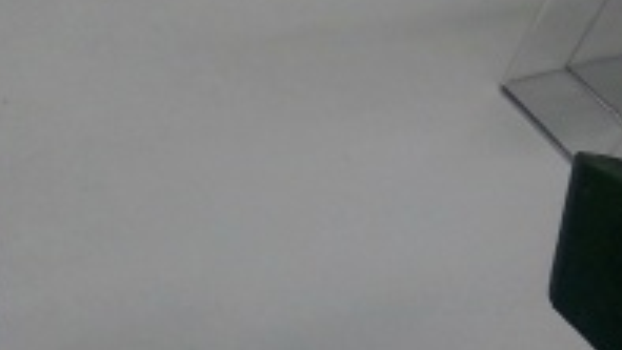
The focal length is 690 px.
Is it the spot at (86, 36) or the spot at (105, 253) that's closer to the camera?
the spot at (105, 253)

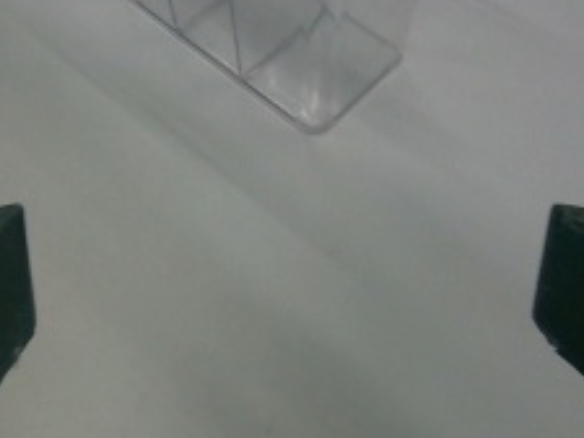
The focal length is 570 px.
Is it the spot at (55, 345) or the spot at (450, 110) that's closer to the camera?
the spot at (55, 345)

